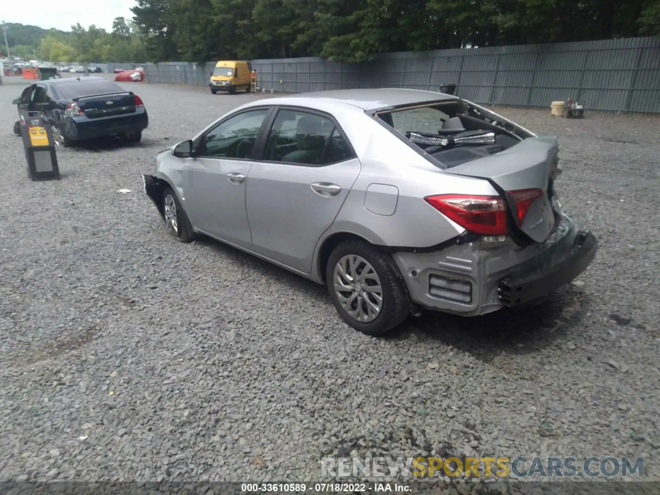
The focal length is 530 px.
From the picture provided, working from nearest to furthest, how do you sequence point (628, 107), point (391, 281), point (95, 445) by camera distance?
1. point (95, 445)
2. point (391, 281)
3. point (628, 107)

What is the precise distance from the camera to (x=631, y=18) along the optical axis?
21.3m

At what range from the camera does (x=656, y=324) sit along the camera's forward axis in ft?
12.9

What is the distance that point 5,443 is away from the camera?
2.94 meters

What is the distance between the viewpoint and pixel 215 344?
3875mm

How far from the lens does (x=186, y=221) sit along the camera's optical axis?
5855mm

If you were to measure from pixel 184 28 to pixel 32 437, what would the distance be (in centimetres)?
5480

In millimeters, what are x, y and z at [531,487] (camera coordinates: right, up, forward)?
(970, -1153, 2559)

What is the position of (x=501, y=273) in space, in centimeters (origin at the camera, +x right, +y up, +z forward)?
(105, -16, 327)

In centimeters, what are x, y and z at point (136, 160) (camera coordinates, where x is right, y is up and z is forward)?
(-416, 189, 1147)

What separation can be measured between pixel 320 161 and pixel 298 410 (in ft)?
6.12

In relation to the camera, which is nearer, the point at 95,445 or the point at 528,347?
the point at 95,445

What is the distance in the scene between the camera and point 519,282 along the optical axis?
10.7 feet

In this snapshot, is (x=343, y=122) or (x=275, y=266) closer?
(x=343, y=122)

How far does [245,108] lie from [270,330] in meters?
2.17

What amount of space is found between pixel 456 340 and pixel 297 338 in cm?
116

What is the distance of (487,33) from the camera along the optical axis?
26.5 metres

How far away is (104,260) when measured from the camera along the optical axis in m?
5.61

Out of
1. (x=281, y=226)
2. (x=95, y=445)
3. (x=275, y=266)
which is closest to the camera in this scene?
(x=95, y=445)

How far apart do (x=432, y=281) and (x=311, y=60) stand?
33.6 metres

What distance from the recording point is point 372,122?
3.82 meters

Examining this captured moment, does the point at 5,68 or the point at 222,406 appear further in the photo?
the point at 5,68

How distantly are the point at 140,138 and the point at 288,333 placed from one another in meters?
11.1
